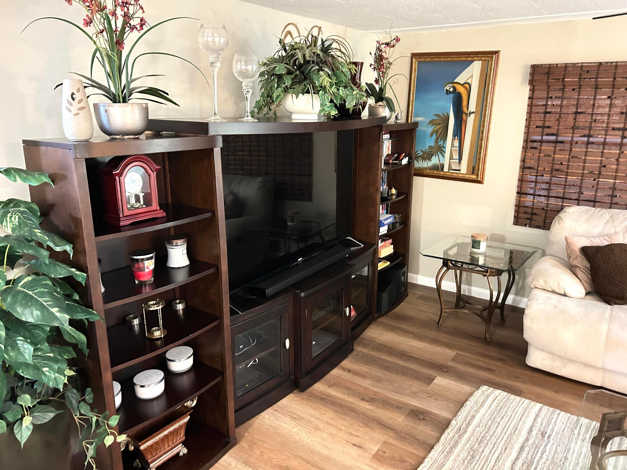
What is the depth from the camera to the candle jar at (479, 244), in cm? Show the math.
Edge pixels: (479, 232), (479, 253)
Real size across the view ~ 15.0 cm
Size in pixels = 253 - 232 = 21 px
Focal length ~ 470 px
Distance from the camera = focal length * real size / size in pixels = 470 * 15.0 / 21 = 335.7 cm
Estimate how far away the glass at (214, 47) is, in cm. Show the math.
Edge pixels: (212, 24), (212, 121)
Real size across the view ~ 42.6 cm
Size in pixels = 121 - 24 = 97 px
Distance from the camera = focal length * real size / size in pixels = 470 * 42.6 / 97 = 206.4 cm
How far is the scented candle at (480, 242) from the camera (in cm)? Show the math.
Edge pixels: (479, 232), (479, 253)
Real size across the view ~ 14.9 cm
Size in pixels = 253 - 232 = 21 px
Distance from the camera = focal length * real size / size in pixels = 470 * 14.9 / 21 = 333.5 cm
